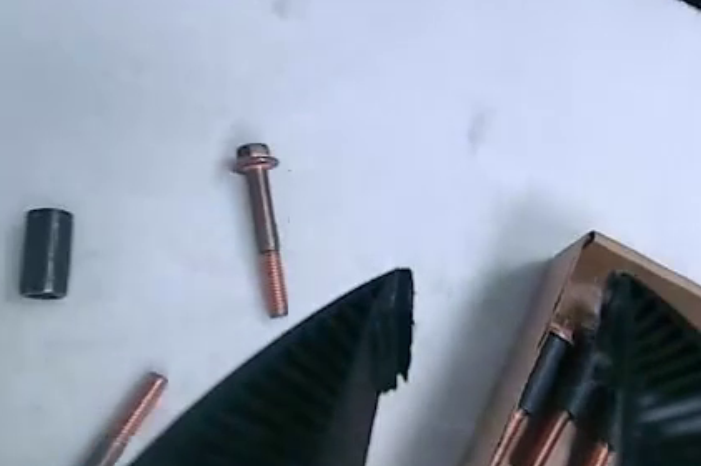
Along the viewing direction, how far away is the bolt? [inches] Just the number. Answer: 12.3
Give the true size of the sleeve along its longest axis. [inches] Just the number. Answer: 1.4
the depth at the sleeve? [inches] Just the number. Answer: 11.3
